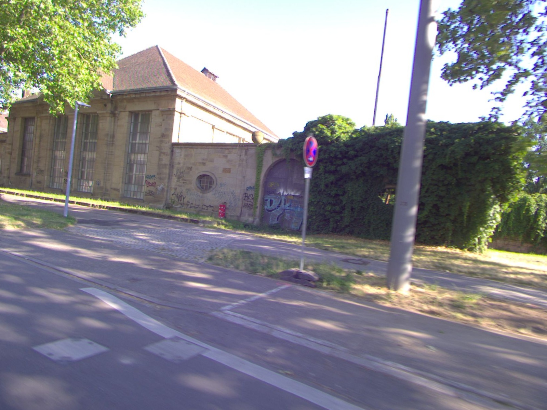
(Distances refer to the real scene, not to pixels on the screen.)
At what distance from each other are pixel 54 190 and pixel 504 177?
105ft

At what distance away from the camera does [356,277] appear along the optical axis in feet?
25.3

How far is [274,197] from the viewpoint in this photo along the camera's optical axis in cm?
1967

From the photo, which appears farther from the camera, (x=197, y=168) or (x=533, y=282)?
(x=197, y=168)

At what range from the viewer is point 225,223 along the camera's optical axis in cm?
1755

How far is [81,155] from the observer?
27801mm

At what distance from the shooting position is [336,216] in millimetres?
17067

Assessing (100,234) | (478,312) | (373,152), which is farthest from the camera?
(373,152)

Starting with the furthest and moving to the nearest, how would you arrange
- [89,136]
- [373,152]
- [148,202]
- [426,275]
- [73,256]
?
1. [89,136]
2. [148,202]
3. [373,152]
4. [426,275]
5. [73,256]

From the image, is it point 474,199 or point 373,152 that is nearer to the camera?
point 474,199

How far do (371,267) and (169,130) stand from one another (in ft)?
58.6

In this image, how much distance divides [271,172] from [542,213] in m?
18.9

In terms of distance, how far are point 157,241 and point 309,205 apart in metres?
9.32

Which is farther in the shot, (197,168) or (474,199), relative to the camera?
(197,168)

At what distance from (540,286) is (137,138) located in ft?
80.5

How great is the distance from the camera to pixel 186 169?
876 inches

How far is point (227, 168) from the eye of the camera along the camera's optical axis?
20.8 metres

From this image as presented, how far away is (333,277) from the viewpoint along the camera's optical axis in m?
7.27

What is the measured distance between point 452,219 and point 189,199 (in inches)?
594

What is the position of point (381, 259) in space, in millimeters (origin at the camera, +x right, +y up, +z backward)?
(3564, -1735, -11266)

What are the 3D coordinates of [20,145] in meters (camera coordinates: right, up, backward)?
(-24.62, 5.63, -32.09)

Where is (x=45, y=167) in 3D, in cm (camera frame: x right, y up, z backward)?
(-2020, 320, -2927)

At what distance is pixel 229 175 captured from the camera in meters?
20.7
